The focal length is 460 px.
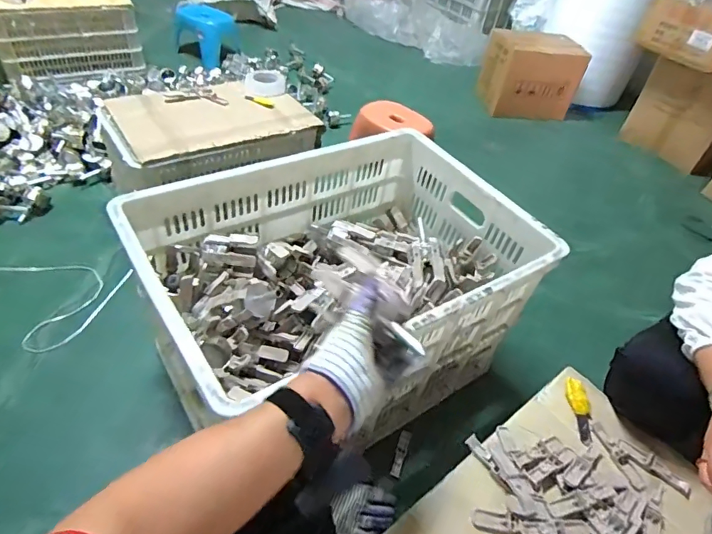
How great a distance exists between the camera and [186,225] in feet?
2.891

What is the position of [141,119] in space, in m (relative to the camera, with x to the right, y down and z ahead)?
(-0.568, -0.389, 1.208)

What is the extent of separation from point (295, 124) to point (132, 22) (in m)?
1.135

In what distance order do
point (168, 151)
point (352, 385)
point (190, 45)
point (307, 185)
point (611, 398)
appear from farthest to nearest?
point (190, 45) → point (168, 151) → point (307, 185) → point (611, 398) → point (352, 385)

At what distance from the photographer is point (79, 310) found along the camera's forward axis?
3.574 ft

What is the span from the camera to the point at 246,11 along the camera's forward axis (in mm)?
2539

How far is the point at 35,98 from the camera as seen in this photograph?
1.528 meters

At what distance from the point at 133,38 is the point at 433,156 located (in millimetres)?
1633

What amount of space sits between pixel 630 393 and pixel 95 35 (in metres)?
2.159

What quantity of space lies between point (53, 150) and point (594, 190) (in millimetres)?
2155

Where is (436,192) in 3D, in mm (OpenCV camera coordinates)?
(189, -174, 1069)

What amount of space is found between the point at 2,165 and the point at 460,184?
133.8 cm

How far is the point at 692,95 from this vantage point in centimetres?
183.3

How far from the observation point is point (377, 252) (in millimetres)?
1042

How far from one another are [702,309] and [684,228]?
1.352 metres

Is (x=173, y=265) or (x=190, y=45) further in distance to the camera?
(x=190, y=45)

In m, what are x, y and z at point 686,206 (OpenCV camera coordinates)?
(1.301, -0.240, 1.800)

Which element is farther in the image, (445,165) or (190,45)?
(190,45)

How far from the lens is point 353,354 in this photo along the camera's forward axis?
434mm

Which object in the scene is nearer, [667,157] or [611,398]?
[611,398]

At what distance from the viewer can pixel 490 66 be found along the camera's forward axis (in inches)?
83.58

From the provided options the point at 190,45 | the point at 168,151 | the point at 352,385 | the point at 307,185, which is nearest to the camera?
the point at 352,385

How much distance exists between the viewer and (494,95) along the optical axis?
2118 millimetres
